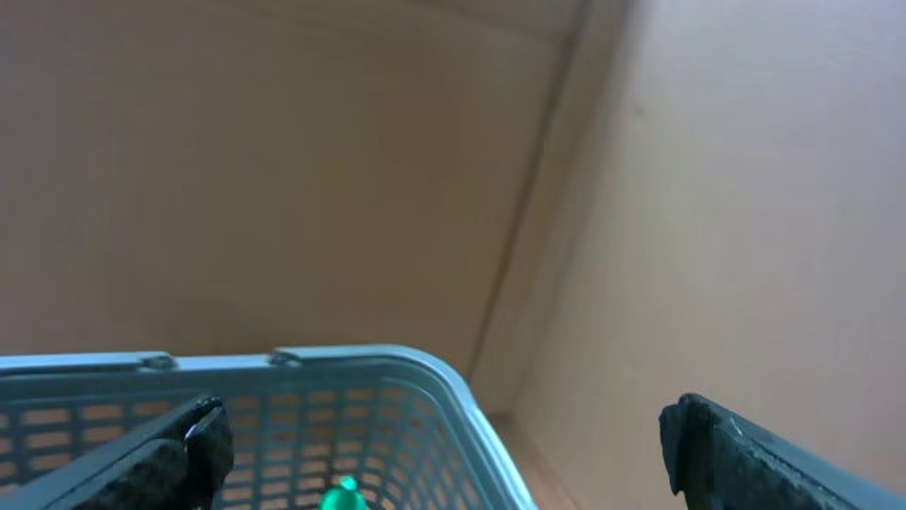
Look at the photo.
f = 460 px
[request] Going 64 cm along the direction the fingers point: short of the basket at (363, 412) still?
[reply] No
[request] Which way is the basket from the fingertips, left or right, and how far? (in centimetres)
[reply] left by 9.5
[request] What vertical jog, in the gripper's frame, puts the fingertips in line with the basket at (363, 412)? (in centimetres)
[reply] down by 28.5
